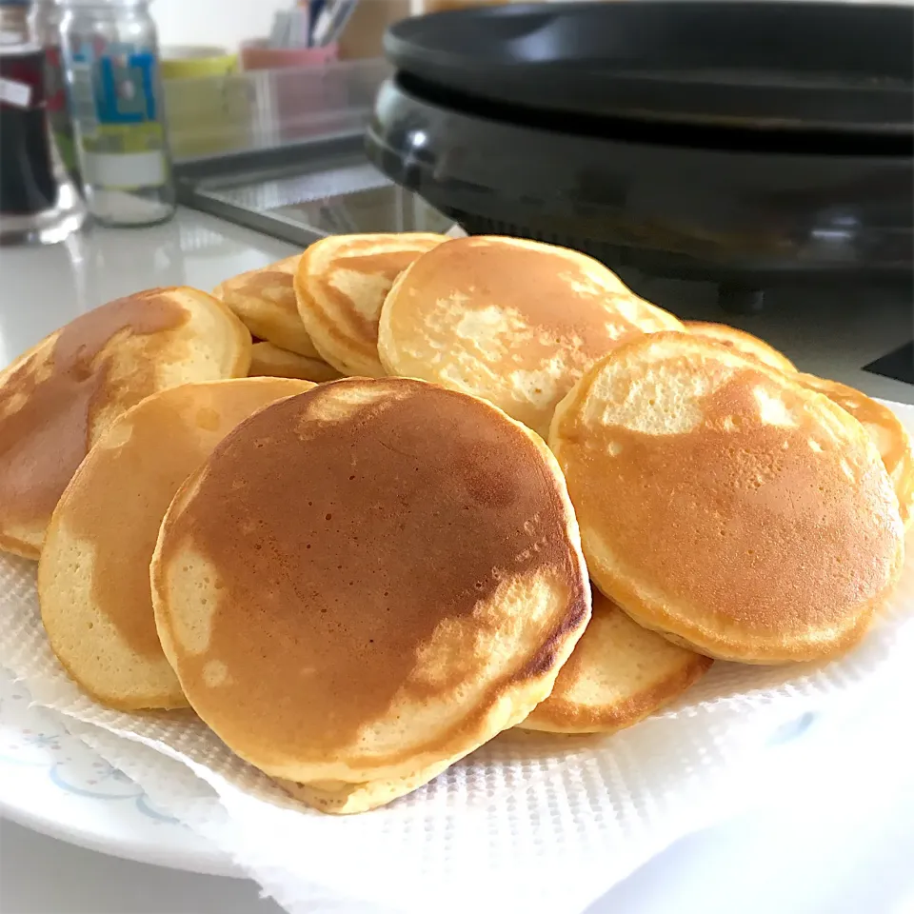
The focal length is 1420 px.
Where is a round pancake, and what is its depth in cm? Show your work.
Pixel: (368, 580)
Edges: (170, 656), (570, 504)
Span in the image = √((570 − 170)² + (656 − 504)²) = 428 px
True span ≈ 9.5 cm
Distance = focal length × true span ÷ span in the image = 1420 × 9.5 ÷ 428 = 31.5 cm
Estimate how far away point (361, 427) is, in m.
0.328
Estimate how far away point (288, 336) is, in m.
0.381
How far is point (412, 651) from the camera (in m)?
0.309
